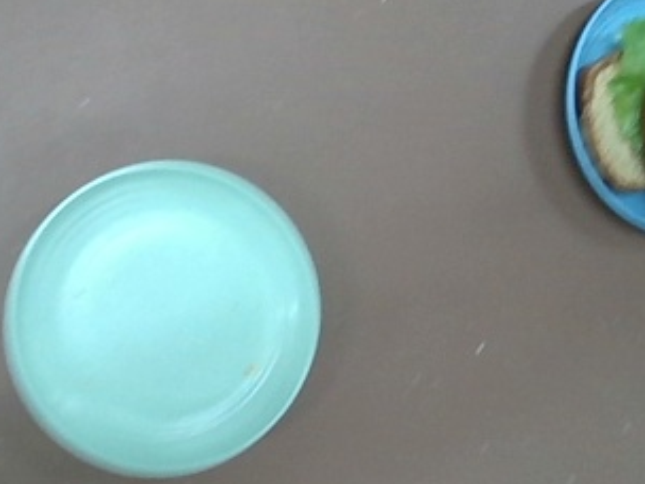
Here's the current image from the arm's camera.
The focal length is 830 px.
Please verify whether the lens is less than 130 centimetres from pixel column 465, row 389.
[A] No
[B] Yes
[B] Yes
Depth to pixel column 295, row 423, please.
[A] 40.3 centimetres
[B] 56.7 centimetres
[B] 56.7 centimetres
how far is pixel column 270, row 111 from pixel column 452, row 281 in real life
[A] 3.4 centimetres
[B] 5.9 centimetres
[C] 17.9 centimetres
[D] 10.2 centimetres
[C] 17.9 centimetres
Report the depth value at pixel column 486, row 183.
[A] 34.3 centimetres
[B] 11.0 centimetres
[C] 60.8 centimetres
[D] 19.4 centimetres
[C] 60.8 centimetres
